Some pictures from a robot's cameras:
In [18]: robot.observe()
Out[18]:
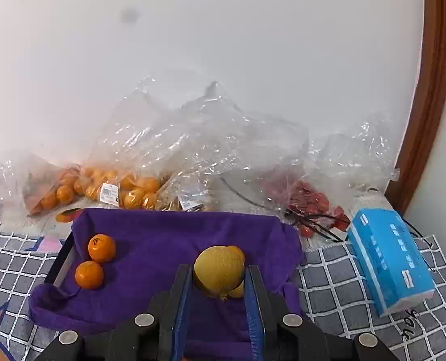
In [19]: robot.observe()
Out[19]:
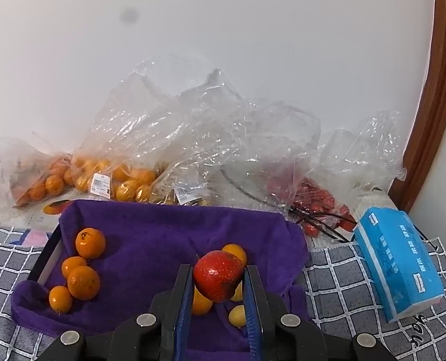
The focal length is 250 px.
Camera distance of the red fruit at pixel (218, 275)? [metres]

0.103 m

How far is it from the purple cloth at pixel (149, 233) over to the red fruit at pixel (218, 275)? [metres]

0.267 m

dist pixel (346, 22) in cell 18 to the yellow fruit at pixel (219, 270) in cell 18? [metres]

0.484 m

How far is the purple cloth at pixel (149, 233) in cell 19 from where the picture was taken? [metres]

0.346 m

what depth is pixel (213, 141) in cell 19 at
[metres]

0.350 m

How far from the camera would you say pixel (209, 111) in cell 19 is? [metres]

0.338 m

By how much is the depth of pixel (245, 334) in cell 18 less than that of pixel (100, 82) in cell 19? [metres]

0.165 m

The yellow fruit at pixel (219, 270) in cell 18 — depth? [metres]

0.108 m

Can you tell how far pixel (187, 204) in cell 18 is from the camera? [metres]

0.412 m

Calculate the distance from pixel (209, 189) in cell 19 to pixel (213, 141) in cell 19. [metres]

0.075 m

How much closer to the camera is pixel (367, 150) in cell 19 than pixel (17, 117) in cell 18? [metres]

0.061 m

